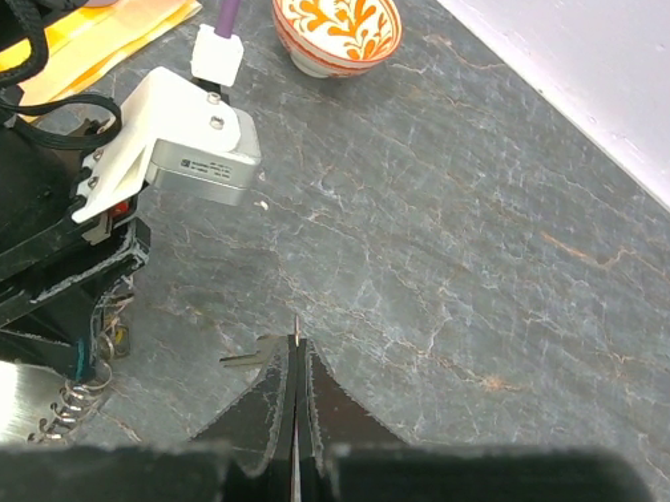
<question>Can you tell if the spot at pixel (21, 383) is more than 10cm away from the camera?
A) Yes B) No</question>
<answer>A)</answer>
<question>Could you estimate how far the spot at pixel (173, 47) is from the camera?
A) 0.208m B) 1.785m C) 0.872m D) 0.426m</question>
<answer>D)</answer>
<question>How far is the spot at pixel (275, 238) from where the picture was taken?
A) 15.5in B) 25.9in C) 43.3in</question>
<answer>A)</answer>
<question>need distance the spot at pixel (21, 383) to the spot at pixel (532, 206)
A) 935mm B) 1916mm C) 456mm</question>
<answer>C)</answer>
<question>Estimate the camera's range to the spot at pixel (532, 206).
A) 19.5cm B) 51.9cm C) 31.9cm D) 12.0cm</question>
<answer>B)</answer>
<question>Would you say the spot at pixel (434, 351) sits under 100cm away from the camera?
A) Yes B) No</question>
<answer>A)</answer>
